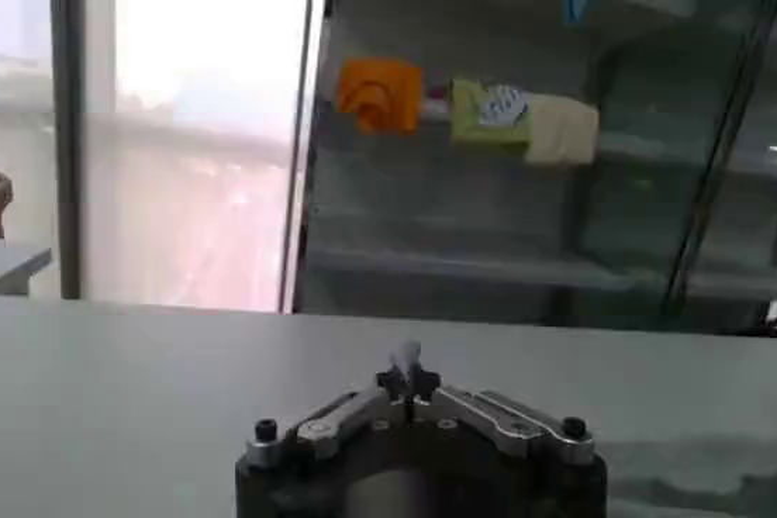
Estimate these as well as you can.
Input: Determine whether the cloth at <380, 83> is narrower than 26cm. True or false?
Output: True.
